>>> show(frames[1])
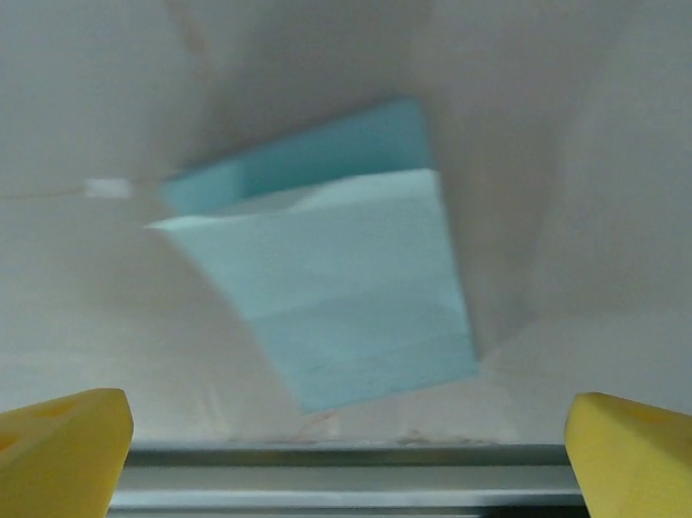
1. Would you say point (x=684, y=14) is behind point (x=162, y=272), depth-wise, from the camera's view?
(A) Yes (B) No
B
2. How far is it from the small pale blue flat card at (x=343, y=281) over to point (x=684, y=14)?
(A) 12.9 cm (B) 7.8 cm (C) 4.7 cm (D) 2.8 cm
B
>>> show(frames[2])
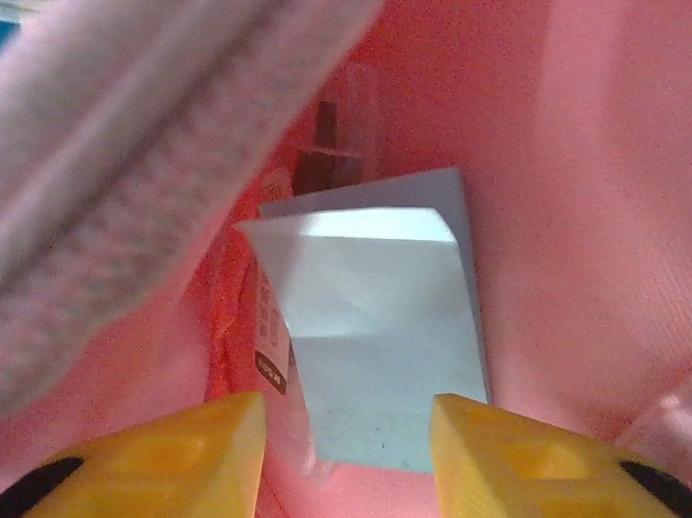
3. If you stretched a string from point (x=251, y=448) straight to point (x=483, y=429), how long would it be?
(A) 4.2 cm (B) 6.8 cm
A
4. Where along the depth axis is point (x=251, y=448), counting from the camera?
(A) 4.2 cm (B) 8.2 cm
B
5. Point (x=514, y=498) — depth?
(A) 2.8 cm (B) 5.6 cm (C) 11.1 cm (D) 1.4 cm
B
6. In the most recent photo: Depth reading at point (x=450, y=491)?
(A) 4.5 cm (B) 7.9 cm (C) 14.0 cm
B
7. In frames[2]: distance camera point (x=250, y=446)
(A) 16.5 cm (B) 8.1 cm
B
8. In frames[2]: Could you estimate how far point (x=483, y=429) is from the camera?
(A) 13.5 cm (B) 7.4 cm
B
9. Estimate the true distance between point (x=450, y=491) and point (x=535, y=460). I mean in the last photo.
1.7 cm
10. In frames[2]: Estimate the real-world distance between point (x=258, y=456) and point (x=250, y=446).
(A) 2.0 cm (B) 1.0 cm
B
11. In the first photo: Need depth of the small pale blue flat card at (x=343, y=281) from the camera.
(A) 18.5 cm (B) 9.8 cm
B
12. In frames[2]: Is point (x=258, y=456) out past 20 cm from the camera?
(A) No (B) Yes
A
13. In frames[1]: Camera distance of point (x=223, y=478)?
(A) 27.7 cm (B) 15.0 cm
B
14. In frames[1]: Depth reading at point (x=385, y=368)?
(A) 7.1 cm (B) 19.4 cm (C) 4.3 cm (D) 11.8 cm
D
